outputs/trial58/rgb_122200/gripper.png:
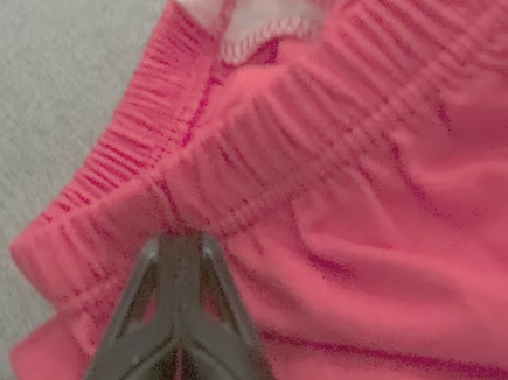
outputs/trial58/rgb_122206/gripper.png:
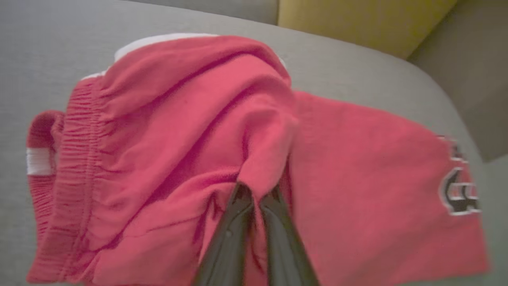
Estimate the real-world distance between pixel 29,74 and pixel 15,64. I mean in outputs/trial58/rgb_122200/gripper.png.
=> approx. 1.0 cm
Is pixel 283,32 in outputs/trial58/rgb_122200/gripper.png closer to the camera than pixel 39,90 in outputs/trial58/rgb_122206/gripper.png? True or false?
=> true
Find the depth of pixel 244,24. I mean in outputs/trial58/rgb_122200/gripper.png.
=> approx. 13.3 cm
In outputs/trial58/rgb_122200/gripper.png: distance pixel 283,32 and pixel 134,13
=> approx. 8.3 cm
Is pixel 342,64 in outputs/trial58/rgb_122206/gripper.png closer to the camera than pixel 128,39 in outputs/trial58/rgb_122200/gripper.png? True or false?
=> false
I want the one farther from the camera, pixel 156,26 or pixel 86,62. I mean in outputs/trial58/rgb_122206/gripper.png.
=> pixel 156,26
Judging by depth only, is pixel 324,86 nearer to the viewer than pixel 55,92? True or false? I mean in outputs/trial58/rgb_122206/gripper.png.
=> false
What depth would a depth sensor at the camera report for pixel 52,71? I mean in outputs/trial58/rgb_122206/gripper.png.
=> approx. 18.7 cm
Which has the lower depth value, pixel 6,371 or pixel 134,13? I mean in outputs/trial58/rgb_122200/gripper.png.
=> pixel 6,371
